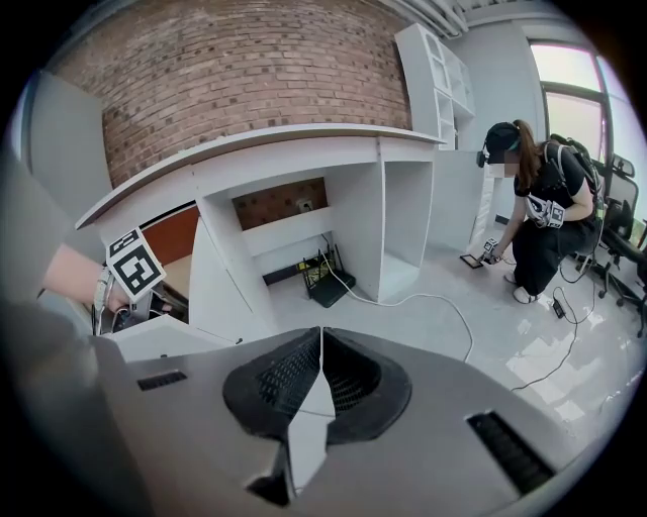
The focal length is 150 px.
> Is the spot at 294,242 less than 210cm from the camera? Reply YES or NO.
YES
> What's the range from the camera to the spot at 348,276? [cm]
about 90.5cm
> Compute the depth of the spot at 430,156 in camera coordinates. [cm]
about 48.9cm
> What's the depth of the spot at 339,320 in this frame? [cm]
about 71.4cm
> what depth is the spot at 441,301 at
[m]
about 0.675m
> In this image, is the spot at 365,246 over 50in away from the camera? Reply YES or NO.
NO
